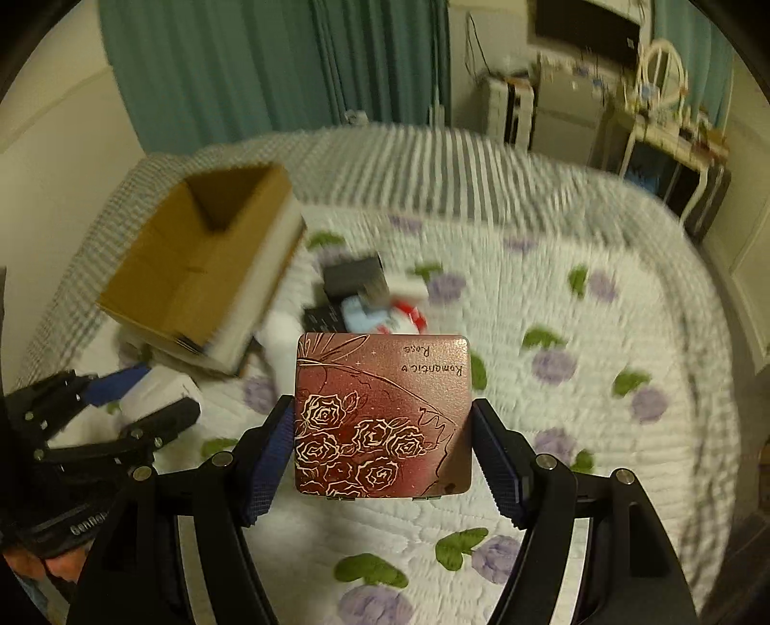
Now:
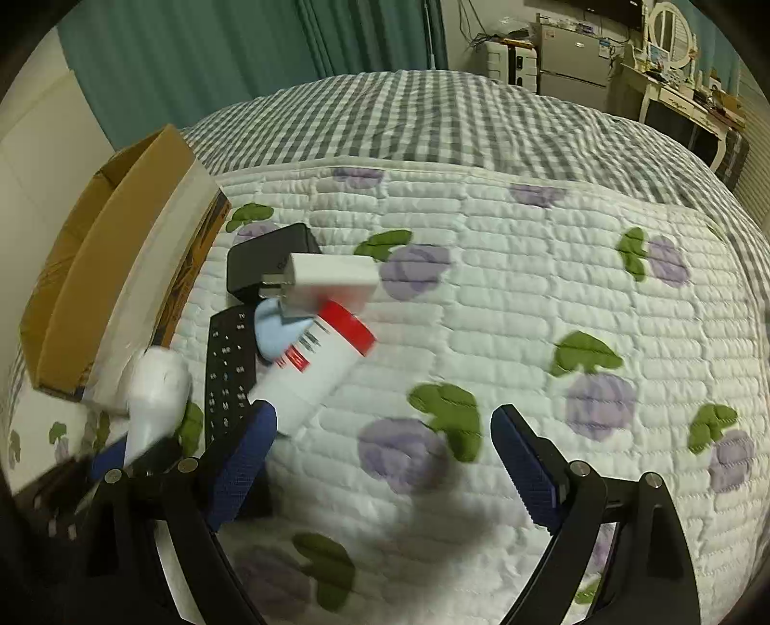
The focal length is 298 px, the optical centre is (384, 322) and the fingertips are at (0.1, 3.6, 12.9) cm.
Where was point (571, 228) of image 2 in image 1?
[539, 266]
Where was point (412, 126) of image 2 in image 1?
[440, 184]
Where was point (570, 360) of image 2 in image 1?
[534, 342]
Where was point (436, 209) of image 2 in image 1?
[457, 251]
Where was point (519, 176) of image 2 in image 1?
[509, 231]
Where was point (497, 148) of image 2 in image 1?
[496, 207]
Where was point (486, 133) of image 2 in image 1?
[490, 194]
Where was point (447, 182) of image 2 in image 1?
[464, 234]
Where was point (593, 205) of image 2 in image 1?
[554, 251]
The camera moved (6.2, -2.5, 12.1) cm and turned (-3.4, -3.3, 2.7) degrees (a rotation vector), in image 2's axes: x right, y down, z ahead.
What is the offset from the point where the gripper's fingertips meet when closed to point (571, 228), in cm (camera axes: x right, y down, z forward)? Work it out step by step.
Match in image 1: (539, 266)
Lens distortion: too large to triangulate
Estimated depth: about 16.9 cm
Right of the camera: about 13.0 cm
Down from the camera: about -6.5 cm
Offset = (right, down, depth) - fingertips = (13.0, -6.5, 16.9) - (0.1, 3.6, 12.9) = (12.9, -10.1, 4.0) cm
If I closed now, would that point be between the fingertips? no
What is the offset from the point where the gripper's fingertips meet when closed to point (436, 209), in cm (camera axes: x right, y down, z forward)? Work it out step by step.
Match in image 1: (457, 251)
Lens distortion: small
Corrected for the turn = (457, 251) rotated by (3.4, 3.3, -2.7) degrees = (473, 227)
Shift in x = 473 - 436 = 37 px
Pixels from centre = 473 - 384 = 89 px
Depth = (focal length * move right - pixels from centre * move ahead) / shift = (298 * 6.2 - 89 * 12.1) / 37 = (1847.6 - 1076.9) / 37 = 770.7 / 37 = 20.8 cm
Right of the camera: about 3.9 cm
Down from the camera: about -8.4 cm
Offset = (right, down, depth) - fingertips = (3.9, -8.4, 20.8) - (0.1, 3.6, 12.9) = (3.8, -12.0, 7.9) cm
If I closed now, would that point be between the fingertips? no
